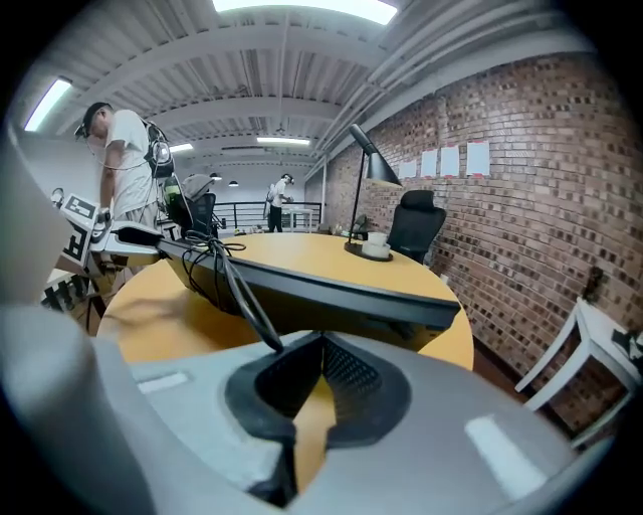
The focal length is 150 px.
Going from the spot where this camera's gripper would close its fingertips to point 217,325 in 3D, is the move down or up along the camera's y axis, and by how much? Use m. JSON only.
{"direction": "down", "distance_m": 0.056}

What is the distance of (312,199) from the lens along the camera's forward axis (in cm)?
522.5

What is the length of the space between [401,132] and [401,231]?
151.1cm

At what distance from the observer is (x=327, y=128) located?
309.9cm

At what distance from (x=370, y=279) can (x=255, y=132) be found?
4992 mm

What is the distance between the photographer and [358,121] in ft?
7.799

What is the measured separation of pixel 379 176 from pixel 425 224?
89.1cm

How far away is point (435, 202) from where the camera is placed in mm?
1297

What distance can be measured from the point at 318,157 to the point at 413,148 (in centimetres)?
407.0

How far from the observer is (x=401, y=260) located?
56.6 centimetres

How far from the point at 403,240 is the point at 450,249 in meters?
0.497

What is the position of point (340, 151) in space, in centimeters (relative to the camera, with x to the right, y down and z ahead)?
(47.6, -281.6, 355.9)

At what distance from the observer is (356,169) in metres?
2.893

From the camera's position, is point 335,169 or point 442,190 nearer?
point 442,190

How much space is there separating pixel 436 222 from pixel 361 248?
83.9cm

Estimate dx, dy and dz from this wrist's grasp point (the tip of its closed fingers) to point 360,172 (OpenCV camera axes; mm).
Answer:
(159, -392, 447)

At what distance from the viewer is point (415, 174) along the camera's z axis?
1.498 metres

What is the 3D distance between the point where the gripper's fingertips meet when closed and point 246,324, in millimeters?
162

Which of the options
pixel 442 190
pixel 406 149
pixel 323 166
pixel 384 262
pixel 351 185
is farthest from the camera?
pixel 323 166

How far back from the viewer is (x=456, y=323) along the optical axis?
0.741 ft

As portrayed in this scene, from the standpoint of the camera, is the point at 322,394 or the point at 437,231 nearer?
the point at 322,394

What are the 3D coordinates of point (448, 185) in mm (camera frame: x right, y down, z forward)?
(1205, -681, 1121)

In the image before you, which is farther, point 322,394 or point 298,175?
point 298,175

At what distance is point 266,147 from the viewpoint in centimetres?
404.0

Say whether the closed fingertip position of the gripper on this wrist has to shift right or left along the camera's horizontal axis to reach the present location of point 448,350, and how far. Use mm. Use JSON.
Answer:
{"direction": "right", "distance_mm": 202}

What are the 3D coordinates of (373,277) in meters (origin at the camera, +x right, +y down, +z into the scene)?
(0.143, 0.057, 0.412)

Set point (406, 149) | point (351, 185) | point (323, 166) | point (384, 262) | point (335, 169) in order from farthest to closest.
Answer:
1. point (323, 166)
2. point (335, 169)
3. point (351, 185)
4. point (406, 149)
5. point (384, 262)
